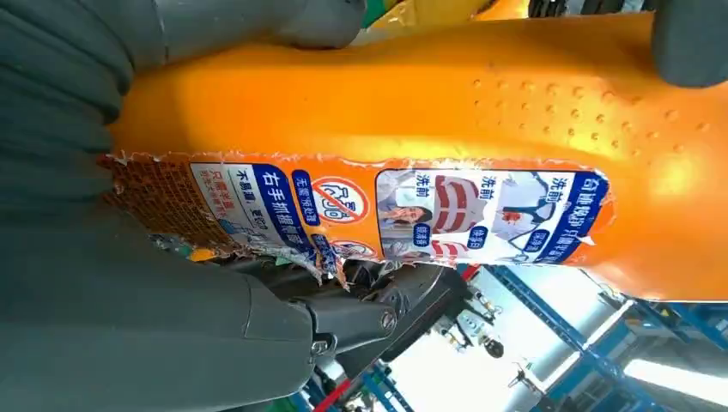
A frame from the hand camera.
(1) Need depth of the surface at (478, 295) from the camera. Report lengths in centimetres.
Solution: approx. 454.7 centimetres
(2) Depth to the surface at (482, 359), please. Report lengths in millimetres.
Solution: approx. 4415 millimetres
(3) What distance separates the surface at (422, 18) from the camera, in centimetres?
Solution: approx. 44.9 centimetres
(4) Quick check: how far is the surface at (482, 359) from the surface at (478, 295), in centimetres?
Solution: approx. 74.4 centimetres
